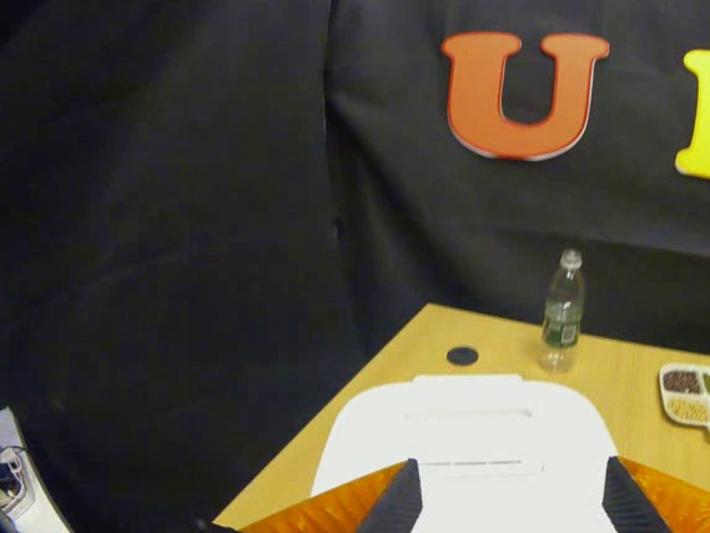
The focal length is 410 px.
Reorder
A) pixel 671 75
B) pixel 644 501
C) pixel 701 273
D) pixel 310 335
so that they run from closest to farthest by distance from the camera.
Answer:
1. pixel 644 501
2. pixel 671 75
3. pixel 701 273
4. pixel 310 335

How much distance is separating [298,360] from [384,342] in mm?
229

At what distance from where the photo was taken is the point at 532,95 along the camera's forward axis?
61.8 cm

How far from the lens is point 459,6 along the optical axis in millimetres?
642

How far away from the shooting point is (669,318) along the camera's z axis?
567 millimetres

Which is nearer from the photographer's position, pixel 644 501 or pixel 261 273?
pixel 644 501

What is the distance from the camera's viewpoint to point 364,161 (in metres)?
0.85

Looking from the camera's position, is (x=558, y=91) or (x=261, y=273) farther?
(x=261, y=273)

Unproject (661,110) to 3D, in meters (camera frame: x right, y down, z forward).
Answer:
(0.477, -0.326, 0.478)

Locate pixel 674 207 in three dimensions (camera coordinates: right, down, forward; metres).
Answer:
(0.529, -0.132, 0.513)

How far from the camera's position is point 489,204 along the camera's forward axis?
0.73 m

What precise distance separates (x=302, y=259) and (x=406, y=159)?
0.31 metres

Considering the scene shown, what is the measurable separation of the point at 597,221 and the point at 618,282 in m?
0.14

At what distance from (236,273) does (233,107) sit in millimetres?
342

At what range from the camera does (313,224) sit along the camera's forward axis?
838 mm

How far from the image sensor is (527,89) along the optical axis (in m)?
0.62

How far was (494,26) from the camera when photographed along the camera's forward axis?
61.5 centimetres
